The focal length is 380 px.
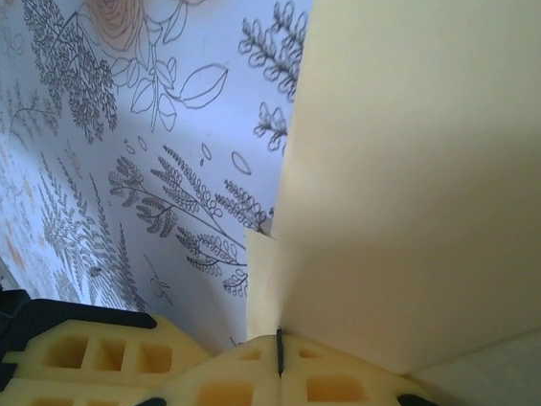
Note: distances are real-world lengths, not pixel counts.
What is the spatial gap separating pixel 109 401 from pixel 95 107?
0.325 ft

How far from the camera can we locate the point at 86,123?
0.488 ft

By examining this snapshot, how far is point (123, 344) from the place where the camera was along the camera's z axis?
112 millimetres

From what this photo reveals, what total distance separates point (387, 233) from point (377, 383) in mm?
27

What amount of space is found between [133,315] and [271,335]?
0.056 meters

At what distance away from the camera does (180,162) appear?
106 millimetres

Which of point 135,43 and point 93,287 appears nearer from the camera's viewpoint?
point 135,43

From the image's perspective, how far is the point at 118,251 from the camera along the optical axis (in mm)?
165

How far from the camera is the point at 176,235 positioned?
0.120 meters

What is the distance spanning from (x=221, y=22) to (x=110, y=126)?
0.073 metres

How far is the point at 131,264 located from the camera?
158 mm

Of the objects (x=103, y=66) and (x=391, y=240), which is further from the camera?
(x=103, y=66)

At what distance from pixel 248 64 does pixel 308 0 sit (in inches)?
0.73

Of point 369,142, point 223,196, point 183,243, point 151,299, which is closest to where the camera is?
point 369,142

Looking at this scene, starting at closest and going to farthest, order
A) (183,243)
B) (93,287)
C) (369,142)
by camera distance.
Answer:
(369,142) → (183,243) → (93,287)

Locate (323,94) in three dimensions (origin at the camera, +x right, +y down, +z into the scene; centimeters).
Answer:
(0.9, -1.9, 6.5)

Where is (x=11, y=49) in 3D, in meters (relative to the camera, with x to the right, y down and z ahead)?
(-0.134, -0.079, 0.195)

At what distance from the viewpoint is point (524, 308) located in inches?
1.98

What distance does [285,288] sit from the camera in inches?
3.40

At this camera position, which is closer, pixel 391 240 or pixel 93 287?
pixel 391 240

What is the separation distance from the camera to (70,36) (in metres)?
0.136

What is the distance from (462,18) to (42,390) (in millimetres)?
116

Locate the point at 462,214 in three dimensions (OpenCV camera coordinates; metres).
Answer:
(0.028, 0.002, 0.053)
